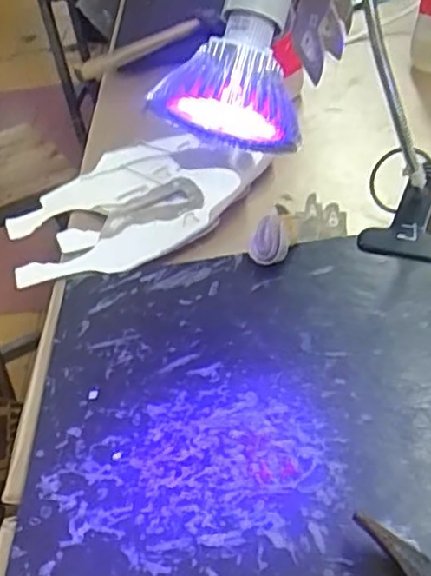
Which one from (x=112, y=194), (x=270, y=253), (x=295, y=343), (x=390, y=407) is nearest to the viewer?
(x=390, y=407)

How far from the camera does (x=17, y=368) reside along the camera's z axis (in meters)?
1.51

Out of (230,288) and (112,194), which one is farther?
(112,194)

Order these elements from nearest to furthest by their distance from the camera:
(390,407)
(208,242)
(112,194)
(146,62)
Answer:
1. (390,407)
2. (208,242)
3. (112,194)
4. (146,62)

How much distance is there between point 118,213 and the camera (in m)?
0.68

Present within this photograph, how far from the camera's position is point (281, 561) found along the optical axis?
35.8 cm

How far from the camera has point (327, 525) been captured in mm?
371

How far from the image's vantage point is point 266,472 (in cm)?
40.4

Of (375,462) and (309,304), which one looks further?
(309,304)

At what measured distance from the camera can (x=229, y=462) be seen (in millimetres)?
414

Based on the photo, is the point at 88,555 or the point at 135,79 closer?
the point at 88,555

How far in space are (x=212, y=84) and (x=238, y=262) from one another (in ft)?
0.70

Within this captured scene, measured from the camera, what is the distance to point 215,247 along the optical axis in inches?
24.72

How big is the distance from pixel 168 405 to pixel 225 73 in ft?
0.72

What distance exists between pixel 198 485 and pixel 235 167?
1.247 feet

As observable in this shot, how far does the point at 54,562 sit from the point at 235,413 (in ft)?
0.48

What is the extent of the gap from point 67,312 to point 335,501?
0.909 feet

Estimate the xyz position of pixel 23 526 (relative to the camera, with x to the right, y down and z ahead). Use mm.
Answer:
(-116, 144, 398)

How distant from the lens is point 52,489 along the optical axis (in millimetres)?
417

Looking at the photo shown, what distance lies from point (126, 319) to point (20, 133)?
2.891ft

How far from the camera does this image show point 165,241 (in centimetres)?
63.8

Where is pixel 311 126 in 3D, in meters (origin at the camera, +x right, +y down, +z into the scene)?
(0.112, -0.186, 0.789)

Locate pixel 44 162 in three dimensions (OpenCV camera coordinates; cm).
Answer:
(-30.1, -21.9, 120.8)
